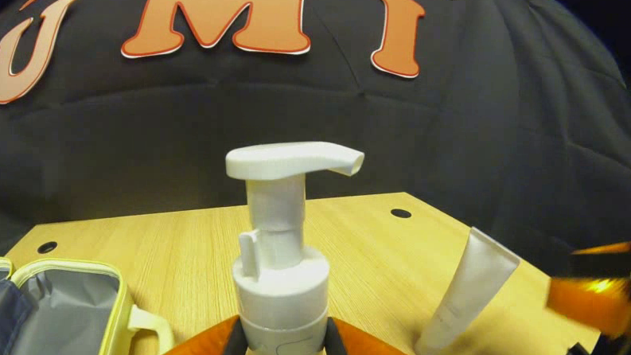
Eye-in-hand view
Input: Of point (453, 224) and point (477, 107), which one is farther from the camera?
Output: point (477, 107)
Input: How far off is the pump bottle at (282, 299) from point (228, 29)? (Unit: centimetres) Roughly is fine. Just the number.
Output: 53
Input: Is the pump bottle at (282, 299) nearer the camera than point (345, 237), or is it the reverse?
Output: pump bottle at (282, 299)
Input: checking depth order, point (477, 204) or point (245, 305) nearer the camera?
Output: point (245, 305)
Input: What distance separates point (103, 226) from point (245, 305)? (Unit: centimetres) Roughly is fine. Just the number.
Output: 61
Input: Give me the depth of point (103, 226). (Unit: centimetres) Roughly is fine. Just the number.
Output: 46
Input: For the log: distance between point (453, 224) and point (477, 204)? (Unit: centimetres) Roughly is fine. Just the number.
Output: 47
